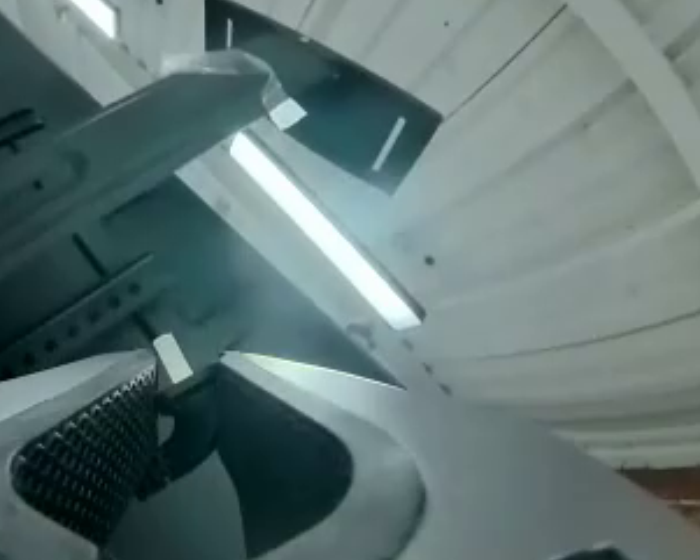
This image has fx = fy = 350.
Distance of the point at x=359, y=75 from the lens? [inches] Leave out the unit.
10.3
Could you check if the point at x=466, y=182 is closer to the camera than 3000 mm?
yes
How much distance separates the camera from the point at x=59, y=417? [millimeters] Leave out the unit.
55
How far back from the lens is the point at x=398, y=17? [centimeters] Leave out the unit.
113.9
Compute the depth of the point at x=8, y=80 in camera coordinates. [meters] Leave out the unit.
0.242
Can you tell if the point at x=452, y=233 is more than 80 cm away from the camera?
yes
